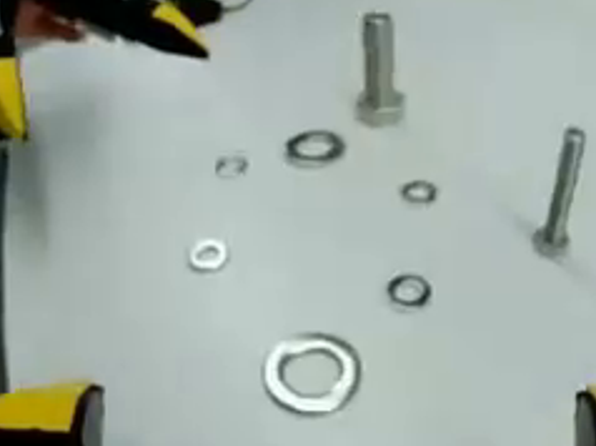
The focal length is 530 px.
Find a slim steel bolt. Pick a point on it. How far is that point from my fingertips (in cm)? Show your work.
Where the fingertips would meet: pixel (329, 407), depth ≈ 12.5 cm
Slim steel bolt: pixel (381, 103), depth ≈ 32.0 cm
Ahead = object depth − fingertip depth = 32.0 − 12.5 = 19.5 cm
Right of the fingertips ≈ 3.7 cm
Down from the fingertips ≈ -9.9 cm
Straight-line distance = √(ahead² + right² + down²) = √(19.5² + 3.7² + (-9.9)²) = 22.2 cm
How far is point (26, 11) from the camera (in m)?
0.308
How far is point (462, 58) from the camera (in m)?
0.402
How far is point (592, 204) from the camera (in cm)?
24.4
